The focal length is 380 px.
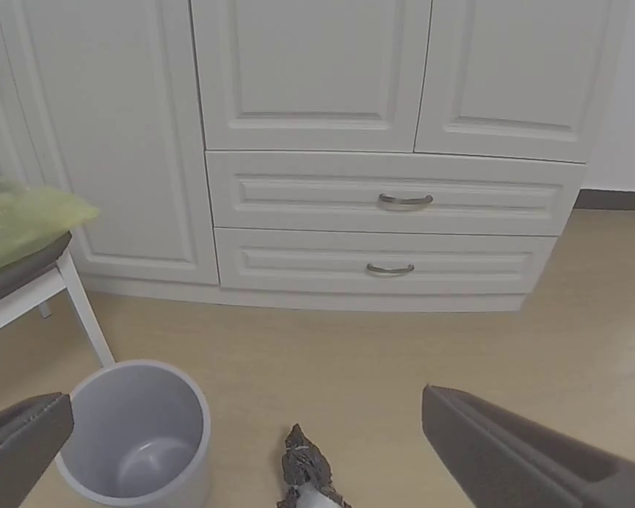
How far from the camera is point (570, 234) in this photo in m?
1.328

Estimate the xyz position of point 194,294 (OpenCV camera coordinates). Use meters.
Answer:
(-0.313, 0.110, 0.955)

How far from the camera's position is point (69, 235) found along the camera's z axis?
19.59 inches

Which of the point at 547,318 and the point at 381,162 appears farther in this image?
the point at 547,318

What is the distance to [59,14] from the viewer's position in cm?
49.6

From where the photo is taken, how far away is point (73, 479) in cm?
39.1

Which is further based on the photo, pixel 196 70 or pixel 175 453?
pixel 175 453

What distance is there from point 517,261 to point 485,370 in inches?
10.34

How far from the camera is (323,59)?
1.947 feet

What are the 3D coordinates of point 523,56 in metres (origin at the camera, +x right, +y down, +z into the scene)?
(0.379, -0.331, 0.596)

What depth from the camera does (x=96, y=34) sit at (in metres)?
0.531

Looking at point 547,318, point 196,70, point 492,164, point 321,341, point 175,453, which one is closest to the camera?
point 196,70

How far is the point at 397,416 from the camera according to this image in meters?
0.780

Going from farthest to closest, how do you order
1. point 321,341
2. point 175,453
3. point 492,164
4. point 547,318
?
point 547,318, point 321,341, point 492,164, point 175,453

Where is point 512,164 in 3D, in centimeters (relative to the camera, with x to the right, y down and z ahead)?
(39.7, -16.9, 72.9)

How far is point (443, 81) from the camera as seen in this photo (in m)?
0.624

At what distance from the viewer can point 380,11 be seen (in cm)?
54.6

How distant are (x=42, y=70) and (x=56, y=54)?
51 mm

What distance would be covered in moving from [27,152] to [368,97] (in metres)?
0.738

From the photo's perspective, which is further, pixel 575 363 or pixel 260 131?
pixel 575 363

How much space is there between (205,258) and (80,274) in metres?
0.388

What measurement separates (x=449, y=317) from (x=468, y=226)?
0.942ft

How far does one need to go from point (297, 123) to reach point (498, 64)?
375mm
